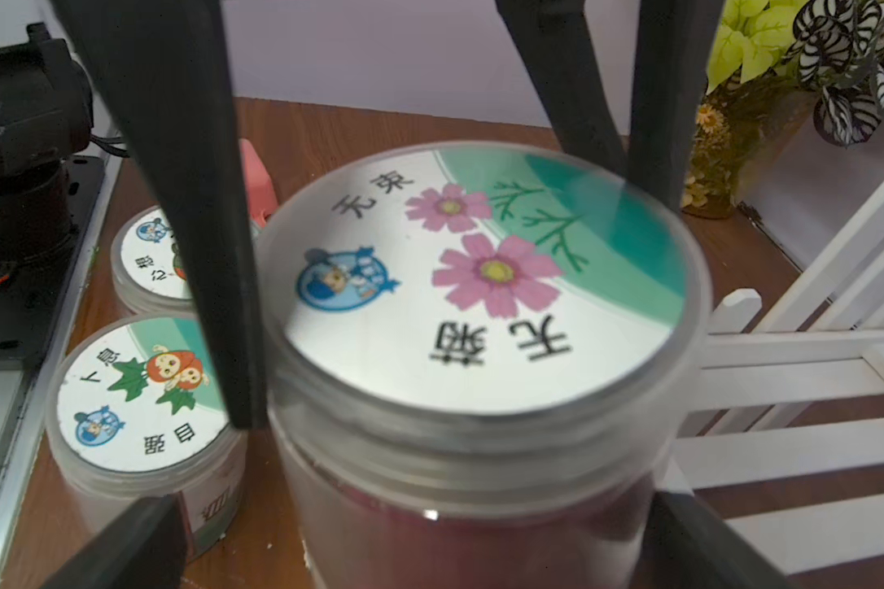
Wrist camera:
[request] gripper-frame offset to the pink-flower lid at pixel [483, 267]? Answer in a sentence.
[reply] Using the gripper's own axes, the move from the fingertips to the pink-flower lid at pixel [483, 267] is 1.1 centimeters right, 3.6 centimeters up and 2.3 centimeters forward.
